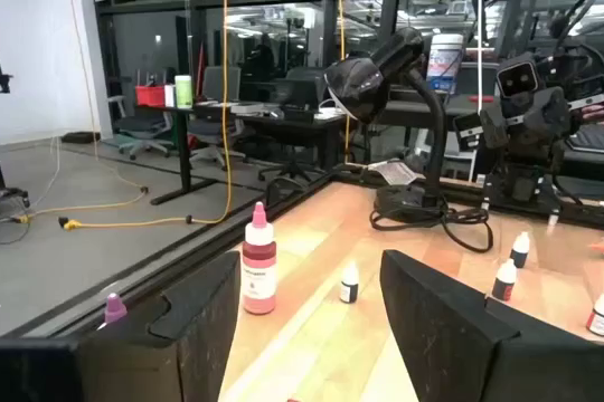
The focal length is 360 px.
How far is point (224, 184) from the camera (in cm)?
341.7
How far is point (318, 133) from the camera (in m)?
2.375
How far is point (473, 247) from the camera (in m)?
0.528
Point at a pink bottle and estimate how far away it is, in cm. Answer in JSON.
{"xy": [260, 245], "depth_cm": 35.5}
